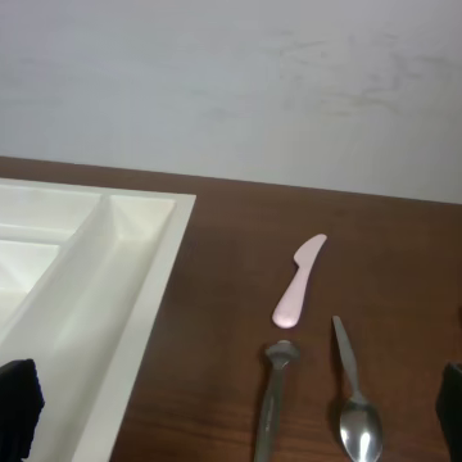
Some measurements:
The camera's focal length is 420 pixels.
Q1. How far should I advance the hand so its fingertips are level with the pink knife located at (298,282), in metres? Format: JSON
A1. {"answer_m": 0.278}

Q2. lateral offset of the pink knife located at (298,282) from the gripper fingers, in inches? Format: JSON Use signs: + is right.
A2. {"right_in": 2.4}

